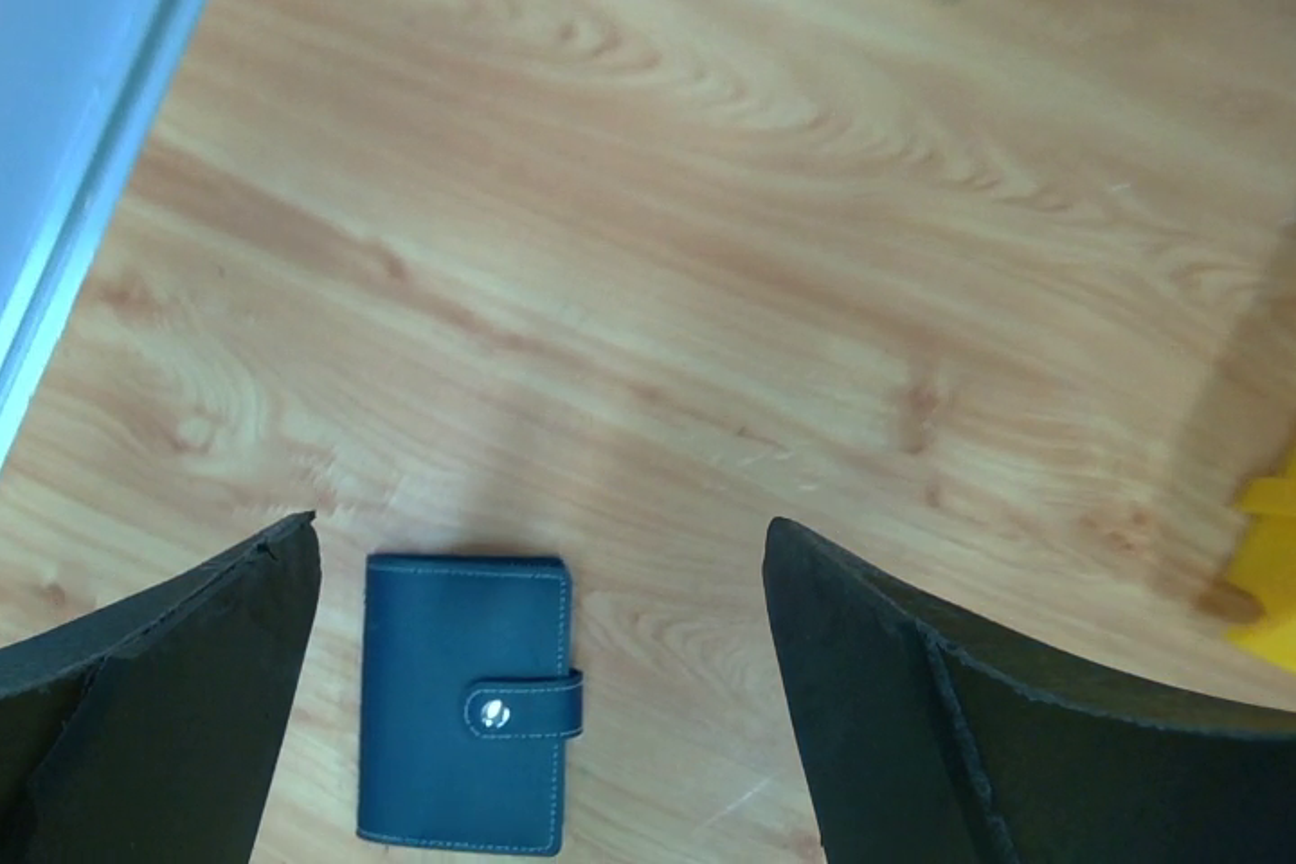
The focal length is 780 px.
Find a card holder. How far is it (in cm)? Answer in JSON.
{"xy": [472, 683], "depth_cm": 27.8}
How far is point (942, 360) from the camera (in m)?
0.296
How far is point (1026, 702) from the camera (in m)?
0.070
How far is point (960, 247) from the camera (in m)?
0.298
